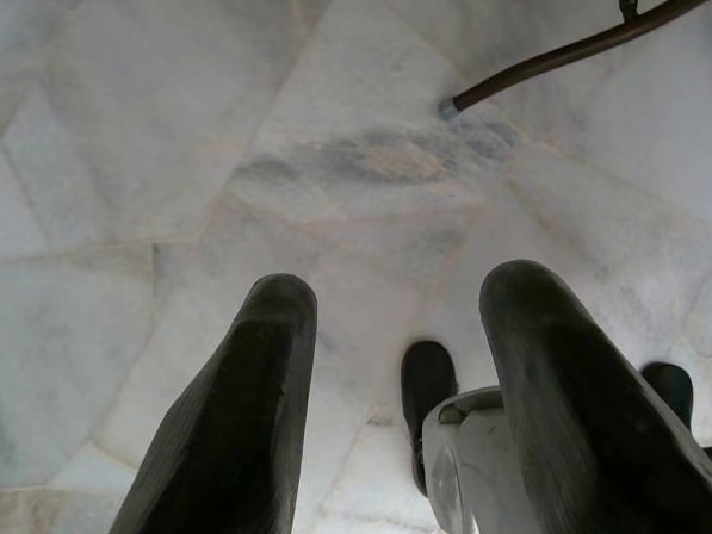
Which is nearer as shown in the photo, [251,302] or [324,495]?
[251,302]

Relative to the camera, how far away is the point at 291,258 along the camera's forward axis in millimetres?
652

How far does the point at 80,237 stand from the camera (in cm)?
67.9

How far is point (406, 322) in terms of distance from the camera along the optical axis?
63.4 cm

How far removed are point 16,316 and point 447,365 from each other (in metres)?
0.59

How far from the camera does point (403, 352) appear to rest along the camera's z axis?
0.63 meters

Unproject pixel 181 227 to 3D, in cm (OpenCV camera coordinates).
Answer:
(-23.8, -5.4, 66.8)

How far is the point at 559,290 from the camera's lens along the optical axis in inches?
3.59

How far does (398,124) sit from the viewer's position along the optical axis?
0.66 meters

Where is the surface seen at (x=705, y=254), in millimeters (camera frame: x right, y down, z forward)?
(464, -17, 625)

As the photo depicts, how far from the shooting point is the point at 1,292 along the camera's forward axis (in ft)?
2.24

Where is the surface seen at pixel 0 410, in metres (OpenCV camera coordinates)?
(-0.484, 0.196, 0.666)

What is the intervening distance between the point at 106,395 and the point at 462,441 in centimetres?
55.9

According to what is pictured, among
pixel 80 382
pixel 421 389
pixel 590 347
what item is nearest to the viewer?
pixel 590 347

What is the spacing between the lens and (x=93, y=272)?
673 mm

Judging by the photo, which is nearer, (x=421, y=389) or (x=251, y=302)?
(x=251, y=302)

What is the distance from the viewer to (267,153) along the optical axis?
0.67 m

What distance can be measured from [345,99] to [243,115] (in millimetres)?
142

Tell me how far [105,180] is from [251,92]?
0.781ft

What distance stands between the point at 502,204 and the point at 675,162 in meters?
0.24

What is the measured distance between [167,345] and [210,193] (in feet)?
0.70

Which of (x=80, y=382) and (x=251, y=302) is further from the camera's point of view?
(x=80, y=382)

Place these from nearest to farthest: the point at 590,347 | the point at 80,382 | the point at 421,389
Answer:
the point at 590,347 < the point at 421,389 < the point at 80,382
